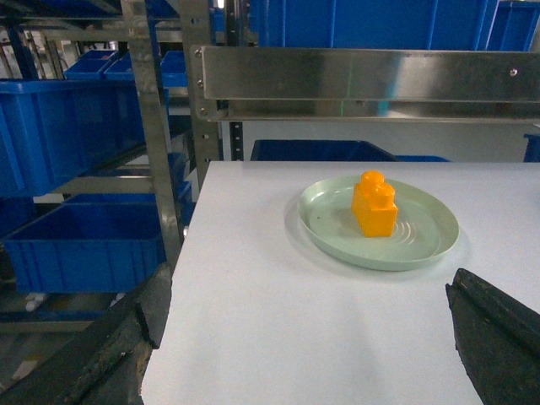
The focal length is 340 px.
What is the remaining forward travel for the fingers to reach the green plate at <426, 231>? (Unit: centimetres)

That'd be 24.7 cm.

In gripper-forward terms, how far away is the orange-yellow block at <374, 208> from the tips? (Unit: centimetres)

Around 23.9 cm forward.

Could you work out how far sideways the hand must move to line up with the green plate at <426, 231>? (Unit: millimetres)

About 161 mm right.

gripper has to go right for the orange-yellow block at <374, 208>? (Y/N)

Y.

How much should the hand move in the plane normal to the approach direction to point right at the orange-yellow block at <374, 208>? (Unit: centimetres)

It's 9.4 cm right and 11.4 cm down.

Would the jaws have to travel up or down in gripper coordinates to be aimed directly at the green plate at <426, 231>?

It's down.

